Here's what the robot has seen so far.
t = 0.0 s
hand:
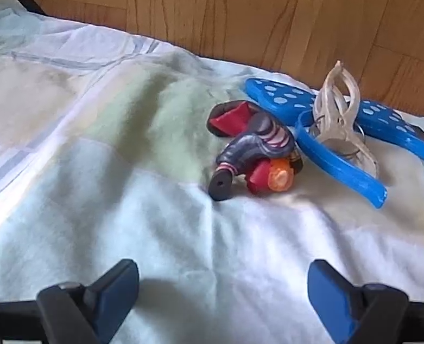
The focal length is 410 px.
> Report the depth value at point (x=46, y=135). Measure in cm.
25.3
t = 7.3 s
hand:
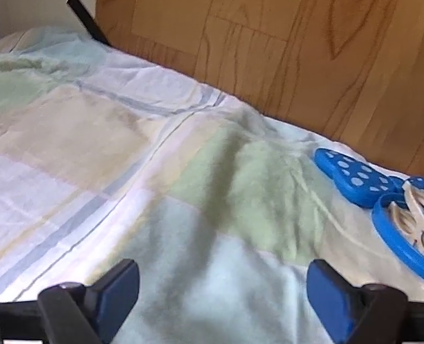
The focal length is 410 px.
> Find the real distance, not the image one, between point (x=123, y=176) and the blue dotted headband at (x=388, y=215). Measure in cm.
18.1
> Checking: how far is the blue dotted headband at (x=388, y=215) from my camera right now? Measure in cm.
25.6
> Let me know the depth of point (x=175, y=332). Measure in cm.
16.1
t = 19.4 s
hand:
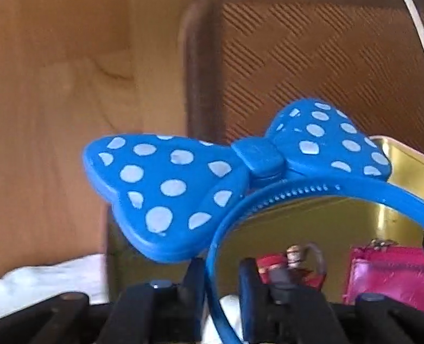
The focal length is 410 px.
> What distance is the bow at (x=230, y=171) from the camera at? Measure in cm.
17.4
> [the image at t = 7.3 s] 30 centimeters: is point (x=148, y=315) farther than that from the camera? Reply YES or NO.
NO
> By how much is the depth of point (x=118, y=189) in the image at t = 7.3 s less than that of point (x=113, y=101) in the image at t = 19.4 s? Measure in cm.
10.4
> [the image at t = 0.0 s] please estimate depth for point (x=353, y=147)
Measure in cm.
26.6
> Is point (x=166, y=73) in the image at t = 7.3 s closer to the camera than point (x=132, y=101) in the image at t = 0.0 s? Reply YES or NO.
NO
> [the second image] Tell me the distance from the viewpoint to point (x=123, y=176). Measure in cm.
26.8
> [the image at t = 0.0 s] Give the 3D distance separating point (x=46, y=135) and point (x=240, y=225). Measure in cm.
14.3
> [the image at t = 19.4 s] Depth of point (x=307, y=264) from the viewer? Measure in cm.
30.3
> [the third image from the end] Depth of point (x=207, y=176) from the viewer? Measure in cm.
23.7
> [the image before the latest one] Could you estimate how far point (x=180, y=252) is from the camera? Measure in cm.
20.2
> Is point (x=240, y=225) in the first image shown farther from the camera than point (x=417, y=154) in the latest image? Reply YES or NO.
NO
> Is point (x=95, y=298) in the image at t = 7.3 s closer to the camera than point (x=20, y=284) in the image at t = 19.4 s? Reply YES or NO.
YES
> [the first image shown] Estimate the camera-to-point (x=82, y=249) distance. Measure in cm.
16.9
